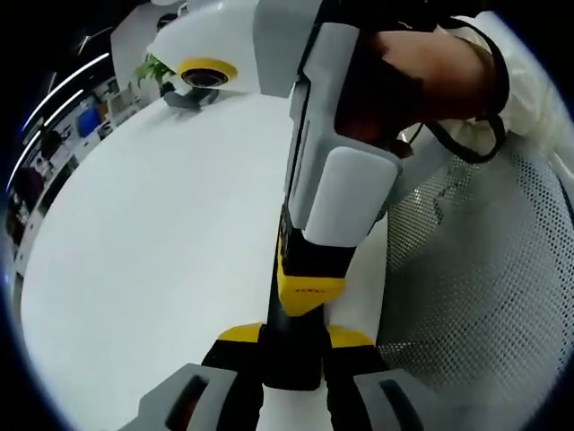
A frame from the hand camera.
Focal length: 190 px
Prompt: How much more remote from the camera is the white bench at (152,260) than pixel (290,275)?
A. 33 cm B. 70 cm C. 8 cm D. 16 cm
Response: C

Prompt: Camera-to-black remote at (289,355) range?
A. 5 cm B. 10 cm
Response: B

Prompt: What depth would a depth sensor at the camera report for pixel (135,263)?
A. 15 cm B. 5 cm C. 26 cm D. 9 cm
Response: A

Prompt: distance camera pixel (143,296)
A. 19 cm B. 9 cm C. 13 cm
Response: C

